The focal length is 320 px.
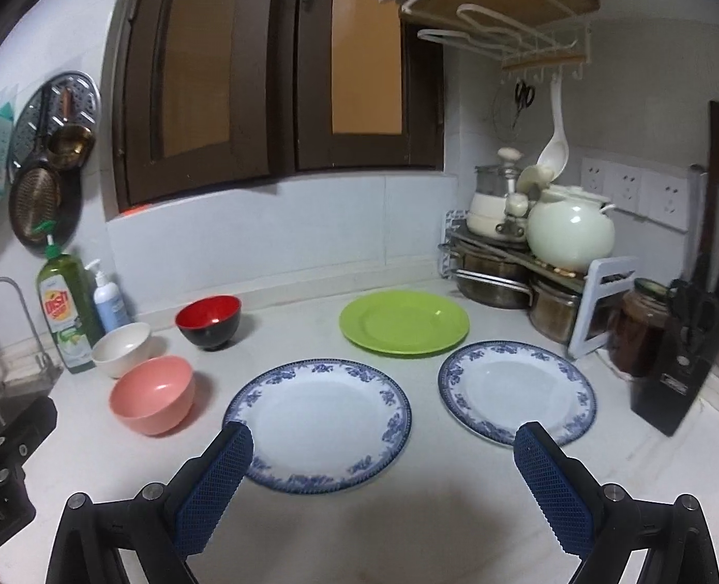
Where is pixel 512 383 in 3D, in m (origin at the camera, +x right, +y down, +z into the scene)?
(0.203, 0.118, 0.378)

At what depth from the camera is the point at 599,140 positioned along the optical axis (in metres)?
0.43

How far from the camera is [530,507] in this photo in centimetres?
21.0

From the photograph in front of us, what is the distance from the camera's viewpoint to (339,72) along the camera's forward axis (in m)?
0.57

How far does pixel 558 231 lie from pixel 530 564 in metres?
0.42

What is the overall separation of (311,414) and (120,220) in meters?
0.51

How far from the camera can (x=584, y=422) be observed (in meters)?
0.28

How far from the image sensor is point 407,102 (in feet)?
2.09

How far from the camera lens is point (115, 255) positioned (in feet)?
1.62

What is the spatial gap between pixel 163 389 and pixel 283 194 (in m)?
0.40

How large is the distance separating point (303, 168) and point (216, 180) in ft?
0.61

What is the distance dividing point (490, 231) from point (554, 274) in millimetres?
170

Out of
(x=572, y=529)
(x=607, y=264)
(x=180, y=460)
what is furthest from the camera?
(x=607, y=264)

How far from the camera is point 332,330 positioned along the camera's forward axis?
1.742ft

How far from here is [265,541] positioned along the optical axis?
20.0cm

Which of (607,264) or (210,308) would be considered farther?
(210,308)

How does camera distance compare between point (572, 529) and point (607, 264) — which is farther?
point (607, 264)

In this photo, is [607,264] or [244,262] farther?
[244,262]

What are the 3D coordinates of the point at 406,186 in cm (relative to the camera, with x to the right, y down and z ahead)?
(9.6, -22.3, 64.6)

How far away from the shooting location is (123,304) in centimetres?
53.2

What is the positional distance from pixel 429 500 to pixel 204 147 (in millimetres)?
624

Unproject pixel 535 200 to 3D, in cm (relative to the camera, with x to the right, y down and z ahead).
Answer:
(27.8, -15.5, 44.8)

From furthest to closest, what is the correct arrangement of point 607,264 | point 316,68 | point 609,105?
point 316,68, point 609,105, point 607,264
